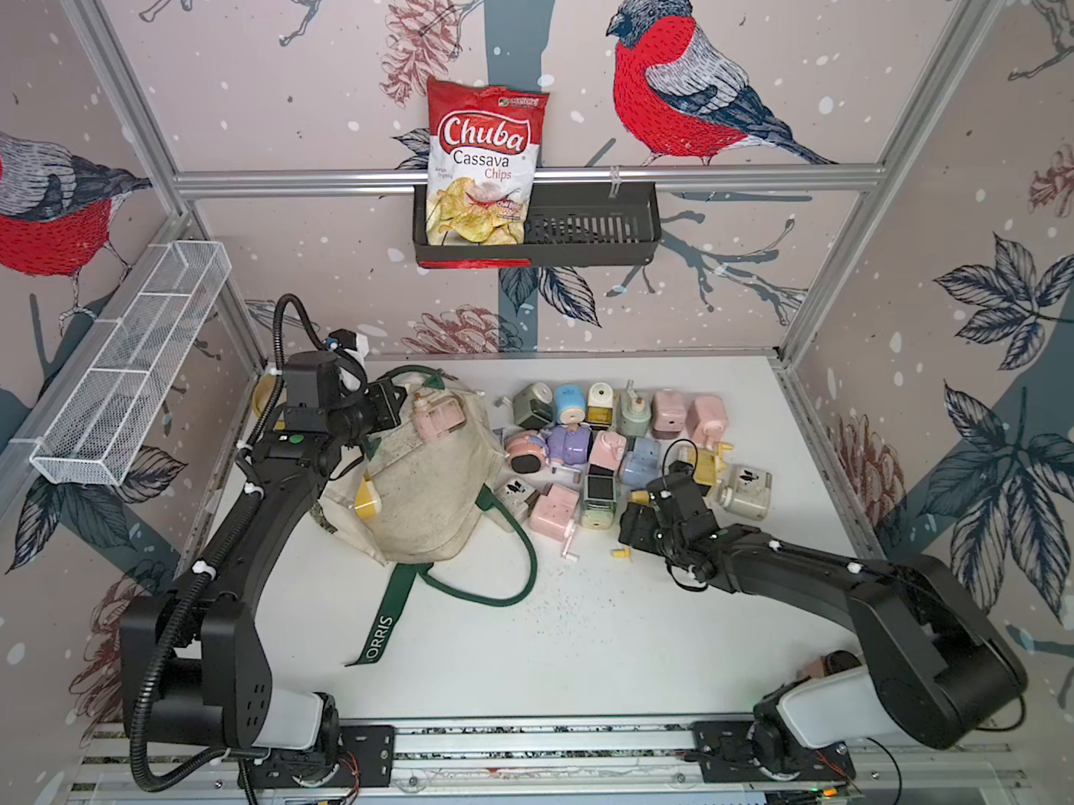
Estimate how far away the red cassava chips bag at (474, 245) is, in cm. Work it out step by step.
True span: about 15.8 cm
Opposite edges: (426, 245), (523, 245)
Apparent span = 523 - 426 = 97 px
Focal length: about 560 px
Distance from the camera = focal length * true span / apparent span = 560 * 15.8 / 97 = 91.2 cm
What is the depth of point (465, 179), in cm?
86.5
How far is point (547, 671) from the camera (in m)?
0.84
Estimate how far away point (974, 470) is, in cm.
78.3
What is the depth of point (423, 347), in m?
1.27
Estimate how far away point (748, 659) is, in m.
0.83
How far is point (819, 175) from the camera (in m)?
0.95
